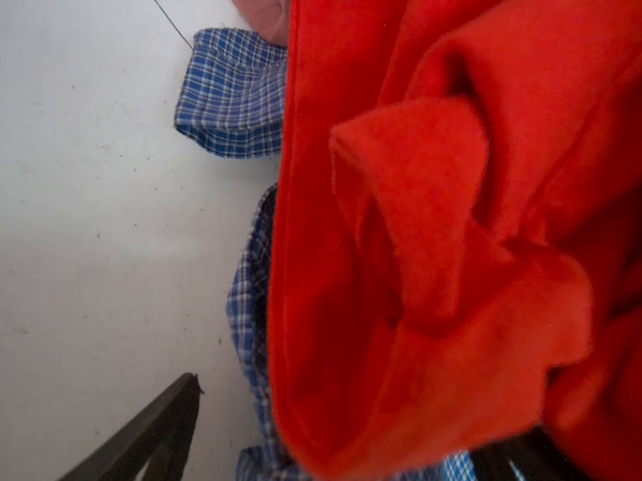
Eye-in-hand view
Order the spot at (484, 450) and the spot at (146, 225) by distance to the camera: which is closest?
I'd say the spot at (484, 450).
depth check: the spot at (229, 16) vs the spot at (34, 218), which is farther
Looks like the spot at (229, 16).
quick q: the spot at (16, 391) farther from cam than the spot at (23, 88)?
No
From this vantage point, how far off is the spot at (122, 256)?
The spot at (122, 256) sits about 122 millimeters away.
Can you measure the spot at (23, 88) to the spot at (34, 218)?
61 millimeters or so.
